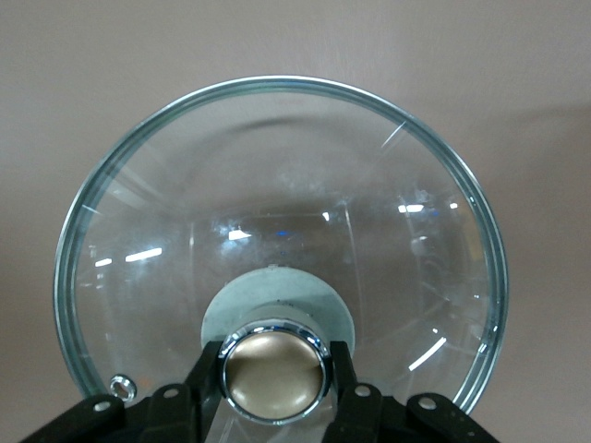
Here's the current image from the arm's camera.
Camera distance of point <546, 160>?
=> Roughly 0.245 m
Camera distance of point <359, 354>?
=> Roughly 0.243 m
Camera distance of the lid near <277, 185>?
=> Roughly 0.235 m
Camera distance of point <373, 269>?
=> Roughly 0.242 m
Camera distance of point <41, 230>?
=> Roughly 0.252 m
Camera distance of point <193, 128>?
=> Roughly 0.222 m
